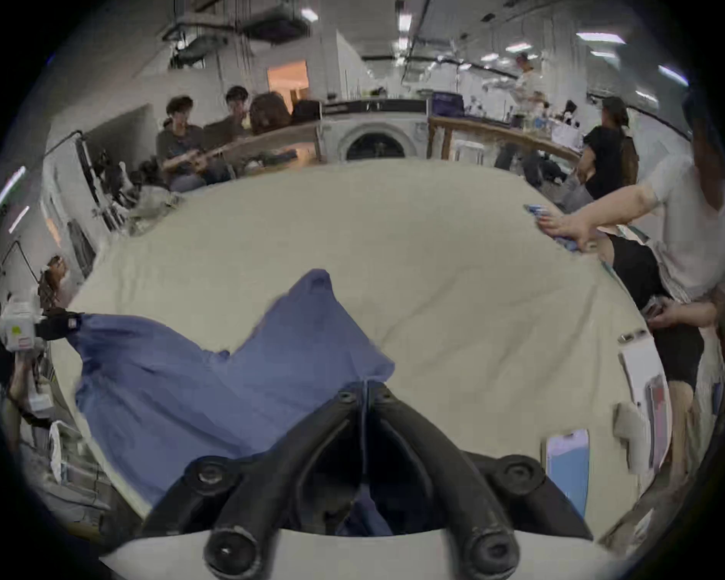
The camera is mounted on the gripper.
**Depth to the spot at pixel <227, 423>, please. Give it in inches. Answer in a sentence.**
It's about 6.5 inches away.

**Depth to the spot at pixel <492, 204>, please. Give it in inches. Answer in a sentence.**
It's about 18.6 inches away.

**Depth to the spot at pixel <197, 345>, please. Give it in inches. Answer in a sentence.**
It's about 9.5 inches away.

**Depth to the spot at pixel <296, 396>, please. Give it in inches. Answer in a sentence.**
It's about 7.5 inches away.

**Depth to the spot at pixel <411, 143>, please. Give it in inches. Answer in a sentence.**
It's about 39.9 inches away.

**Depth to the spot at pixel <286, 400>, please. Give it in inches. Answer in a sentence.**
It's about 7.4 inches away.

**Camera distance of the spot at pixel <415, 153>? Give it in inches. Tell me briefly.**
Roughly 41.7 inches from the viewpoint.

